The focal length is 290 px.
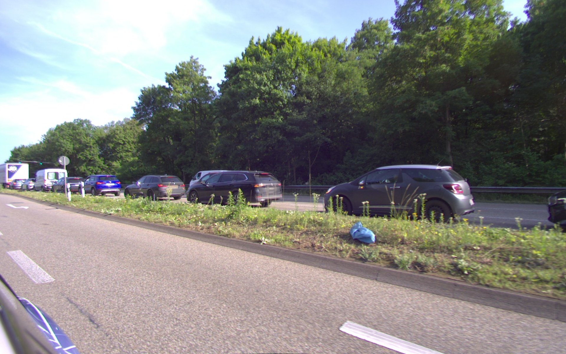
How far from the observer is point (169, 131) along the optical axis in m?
39.7

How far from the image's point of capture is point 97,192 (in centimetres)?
2087

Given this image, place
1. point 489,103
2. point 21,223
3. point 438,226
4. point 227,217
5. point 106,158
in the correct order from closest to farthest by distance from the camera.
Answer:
point 438,226
point 227,217
point 21,223
point 489,103
point 106,158

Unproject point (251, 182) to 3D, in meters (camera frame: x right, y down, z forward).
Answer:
(-1.00, 0.23, 10.94)

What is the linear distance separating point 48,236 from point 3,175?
51769 millimetres

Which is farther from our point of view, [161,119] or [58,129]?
[58,129]

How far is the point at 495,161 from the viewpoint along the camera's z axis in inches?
757

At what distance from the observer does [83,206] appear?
50.1 feet

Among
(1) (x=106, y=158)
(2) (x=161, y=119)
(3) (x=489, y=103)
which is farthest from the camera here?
(1) (x=106, y=158)

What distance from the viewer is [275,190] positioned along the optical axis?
11.6 meters

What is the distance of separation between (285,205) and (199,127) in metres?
28.3

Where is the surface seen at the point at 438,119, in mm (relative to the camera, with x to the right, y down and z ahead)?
(11710, -4043, 21489)

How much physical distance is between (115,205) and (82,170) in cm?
5922

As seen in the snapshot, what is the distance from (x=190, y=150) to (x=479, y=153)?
105 ft

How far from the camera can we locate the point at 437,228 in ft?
17.0

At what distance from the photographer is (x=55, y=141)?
66962mm

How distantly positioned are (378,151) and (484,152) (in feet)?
22.8

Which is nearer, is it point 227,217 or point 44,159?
point 227,217

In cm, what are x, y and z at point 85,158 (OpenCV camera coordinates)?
(-4164, -372, 6325)

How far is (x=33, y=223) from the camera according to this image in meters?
10.9

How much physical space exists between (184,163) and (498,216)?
35.1m

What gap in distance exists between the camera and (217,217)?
28.8ft

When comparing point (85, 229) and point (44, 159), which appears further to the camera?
point (44, 159)
